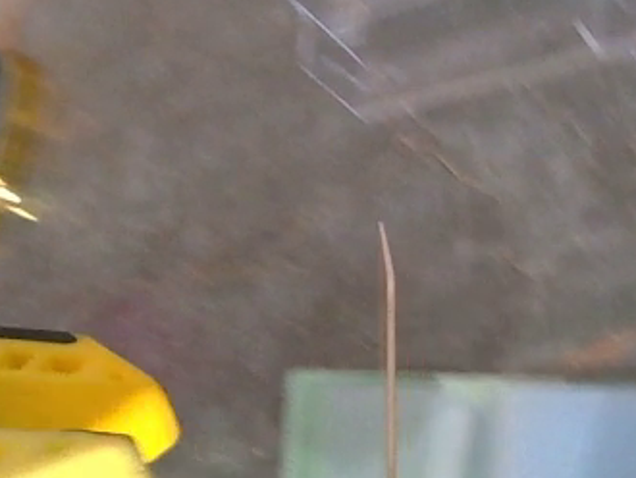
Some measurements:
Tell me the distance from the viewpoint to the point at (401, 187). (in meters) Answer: It's roughly 0.261 meters from the lens.
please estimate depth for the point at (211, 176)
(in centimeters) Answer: Looks like 35.2 centimeters.
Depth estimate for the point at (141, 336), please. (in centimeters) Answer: The depth is 35.7 centimeters.
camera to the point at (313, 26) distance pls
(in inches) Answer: The camera is 12.9 inches from the point at (313, 26).
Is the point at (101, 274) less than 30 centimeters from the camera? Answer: No.
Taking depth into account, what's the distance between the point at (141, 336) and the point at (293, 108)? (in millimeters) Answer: Straight line: 128 millimeters.
